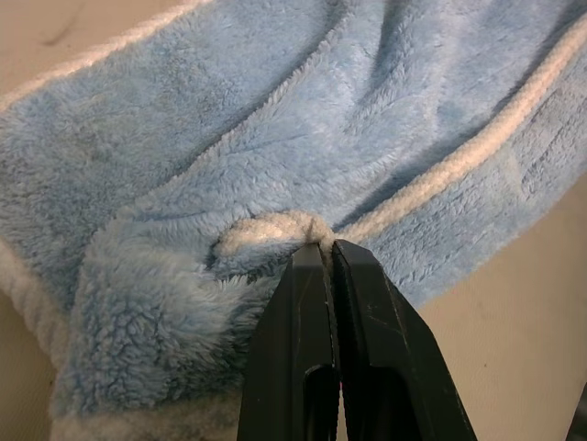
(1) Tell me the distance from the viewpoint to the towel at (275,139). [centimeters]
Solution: 10.3
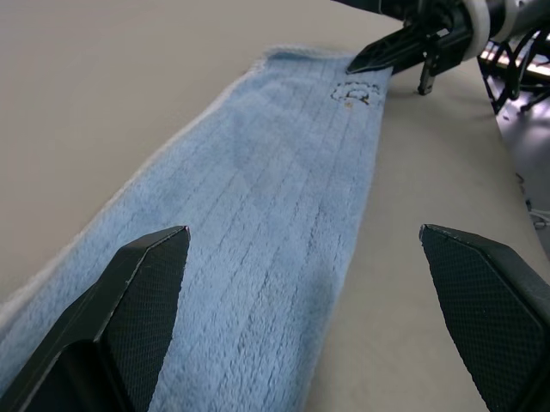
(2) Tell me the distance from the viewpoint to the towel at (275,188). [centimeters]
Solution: 16.7
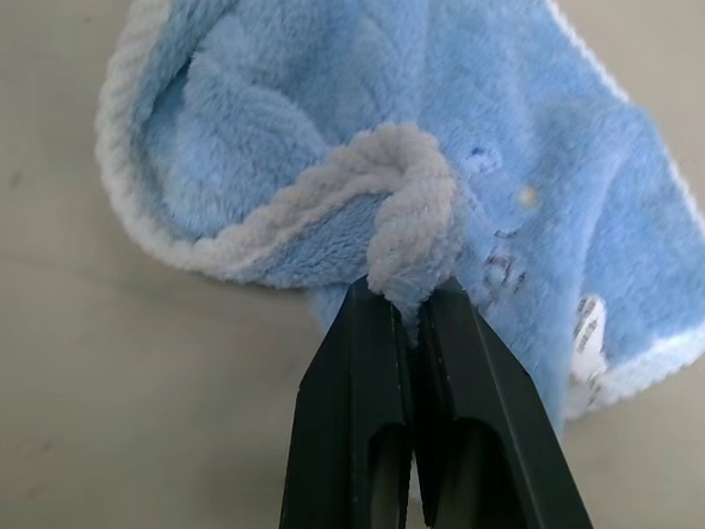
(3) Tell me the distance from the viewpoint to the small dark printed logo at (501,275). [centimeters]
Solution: 11.1
